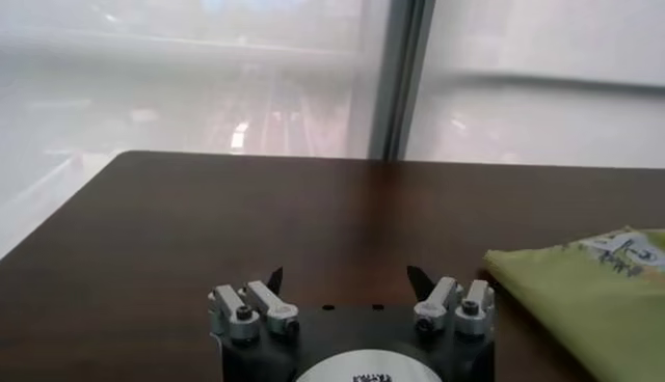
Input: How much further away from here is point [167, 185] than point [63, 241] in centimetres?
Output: Point [167, 185] is farther by 11.8 centimetres.
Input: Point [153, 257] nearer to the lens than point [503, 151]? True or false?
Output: True.
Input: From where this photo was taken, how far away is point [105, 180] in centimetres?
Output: Close to 51.0 centimetres.
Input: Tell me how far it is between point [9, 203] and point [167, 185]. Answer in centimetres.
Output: 53.0 centimetres or so.
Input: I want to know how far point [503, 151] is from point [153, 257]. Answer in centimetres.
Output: The distance is about 80.6 centimetres.
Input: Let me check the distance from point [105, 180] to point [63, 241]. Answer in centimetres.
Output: Straight line: 14.4 centimetres.
